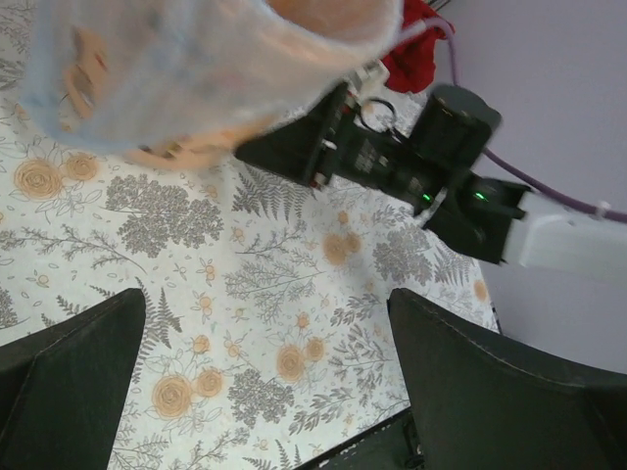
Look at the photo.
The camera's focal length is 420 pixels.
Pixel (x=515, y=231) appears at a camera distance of 398mm.
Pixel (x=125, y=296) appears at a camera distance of 129mm.
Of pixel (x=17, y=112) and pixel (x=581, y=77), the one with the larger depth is pixel (x=581, y=77).
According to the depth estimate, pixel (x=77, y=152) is 390mm from the camera.
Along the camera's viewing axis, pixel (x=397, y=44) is 751mm out.
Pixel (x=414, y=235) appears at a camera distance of 718mm.
